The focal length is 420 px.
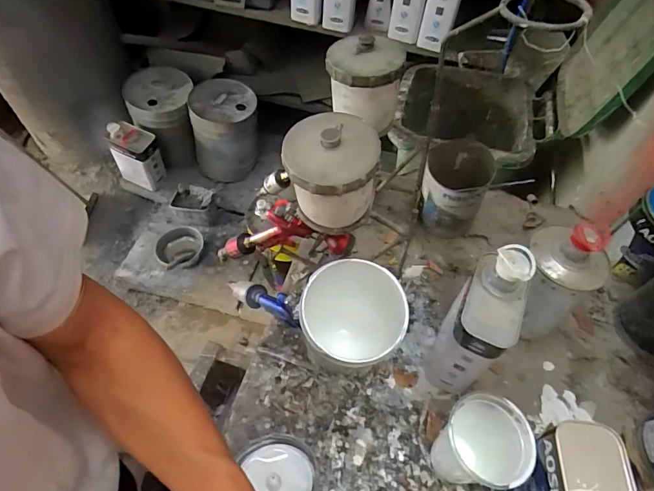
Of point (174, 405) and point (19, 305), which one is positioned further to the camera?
point (174, 405)

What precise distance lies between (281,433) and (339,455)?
7.7 cm

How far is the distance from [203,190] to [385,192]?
3.338 ft

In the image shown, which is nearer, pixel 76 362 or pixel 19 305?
pixel 19 305

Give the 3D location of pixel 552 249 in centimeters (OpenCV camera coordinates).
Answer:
(28.4, 0.5, 52.0)

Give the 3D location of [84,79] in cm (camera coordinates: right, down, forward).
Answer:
(-79.1, -54.4, 134.7)

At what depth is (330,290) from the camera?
19.05 inches

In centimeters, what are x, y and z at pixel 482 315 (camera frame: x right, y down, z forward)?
(17.2, 7.7, 46.2)

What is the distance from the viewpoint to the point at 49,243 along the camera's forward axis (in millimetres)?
286

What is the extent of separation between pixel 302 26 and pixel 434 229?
96.0 centimetres

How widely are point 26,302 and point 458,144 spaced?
1.858 feet

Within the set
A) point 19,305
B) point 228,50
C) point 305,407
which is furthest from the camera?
point 228,50

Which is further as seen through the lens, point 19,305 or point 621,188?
point 621,188

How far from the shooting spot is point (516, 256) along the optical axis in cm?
45.0

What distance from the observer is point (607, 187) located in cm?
99.0

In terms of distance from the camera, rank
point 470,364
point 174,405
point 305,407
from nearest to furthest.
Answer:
point 174,405, point 470,364, point 305,407

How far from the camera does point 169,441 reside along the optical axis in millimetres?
330

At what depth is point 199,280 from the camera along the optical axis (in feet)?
4.96

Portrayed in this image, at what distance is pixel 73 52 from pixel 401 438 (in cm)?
144.4

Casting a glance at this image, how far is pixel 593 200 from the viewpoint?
1.04 m

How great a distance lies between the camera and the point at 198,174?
172.4 cm

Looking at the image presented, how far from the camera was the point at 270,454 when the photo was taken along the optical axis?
513mm

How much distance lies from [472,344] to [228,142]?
4.222 feet
